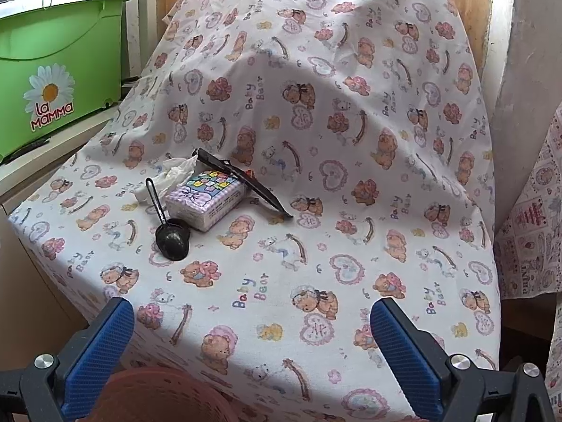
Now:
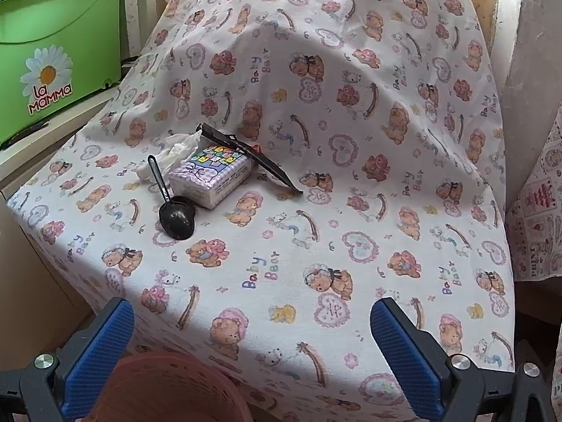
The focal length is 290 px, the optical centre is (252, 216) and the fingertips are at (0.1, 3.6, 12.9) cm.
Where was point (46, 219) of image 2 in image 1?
[47, 235]
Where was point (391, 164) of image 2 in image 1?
[379, 188]
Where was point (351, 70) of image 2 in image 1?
[341, 98]
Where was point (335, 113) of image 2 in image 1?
[326, 140]
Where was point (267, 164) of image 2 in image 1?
[259, 189]
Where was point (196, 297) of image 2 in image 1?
[189, 315]
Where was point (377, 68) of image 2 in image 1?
[367, 95]
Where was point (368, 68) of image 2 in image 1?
[358, 95]
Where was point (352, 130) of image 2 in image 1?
[342, 156]
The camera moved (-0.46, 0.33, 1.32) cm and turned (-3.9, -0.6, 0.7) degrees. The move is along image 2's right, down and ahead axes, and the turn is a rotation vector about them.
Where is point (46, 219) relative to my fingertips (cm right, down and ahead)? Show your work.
Same point in image 1: (47, 235)
Lens distortion: too large to triangulate
Estimated depth ≈ 25.1 cm
Right of the camera ≈ -21.9 cm
Down from the camera ≈ 0.3 cm
From the fingertips = (right, down, depth) - fingertips = (-21.9, 0.3, 25.1) - (0.1, 3.6, 12.9) = (-22.0, -3.3, 12.2) cm
Between the fingers? no
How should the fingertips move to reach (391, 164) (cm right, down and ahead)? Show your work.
Same point in image 1: (379, 188)
Lens distortion: too large to triangulate
Estimated depth ≈ 29.2 cm
Right of the camera ≈ 15.3 cm
Down from the camera ≈ -5.8 cm
From the fingertips = (right, down, depth) - fingertips = (15.3, -5.8, 29.2) - (0.1, 3.6, 12.9) = (15.2, -9.4, 16.3) cm
Between the fingers? no
